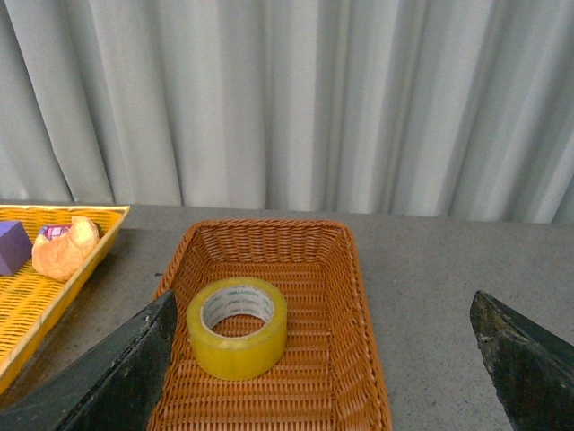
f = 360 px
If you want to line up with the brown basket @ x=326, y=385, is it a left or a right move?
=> right
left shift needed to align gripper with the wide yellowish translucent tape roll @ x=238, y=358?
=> yes
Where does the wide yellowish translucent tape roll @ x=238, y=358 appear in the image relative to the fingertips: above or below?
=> below
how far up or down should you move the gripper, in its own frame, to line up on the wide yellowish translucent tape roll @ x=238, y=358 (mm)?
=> down by 229
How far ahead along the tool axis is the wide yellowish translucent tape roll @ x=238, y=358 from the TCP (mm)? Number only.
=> 163
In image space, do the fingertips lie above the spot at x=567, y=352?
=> yes
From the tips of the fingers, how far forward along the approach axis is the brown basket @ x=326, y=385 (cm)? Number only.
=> 16.2
